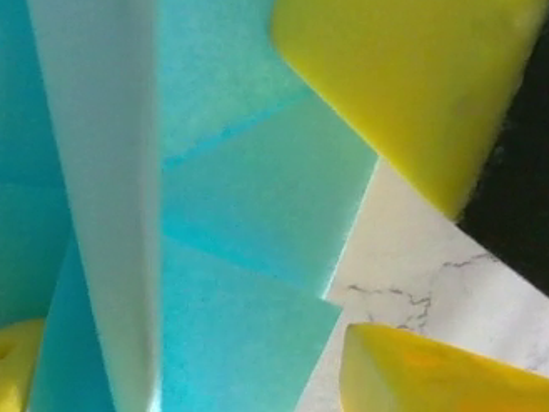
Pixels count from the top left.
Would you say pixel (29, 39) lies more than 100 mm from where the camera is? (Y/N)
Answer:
N
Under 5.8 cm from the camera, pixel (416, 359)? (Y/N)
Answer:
N
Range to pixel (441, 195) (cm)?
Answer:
7.7
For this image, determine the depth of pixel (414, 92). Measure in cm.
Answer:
7.7
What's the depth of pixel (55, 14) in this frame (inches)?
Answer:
2.8
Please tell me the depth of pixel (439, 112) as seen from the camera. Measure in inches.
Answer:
2.9
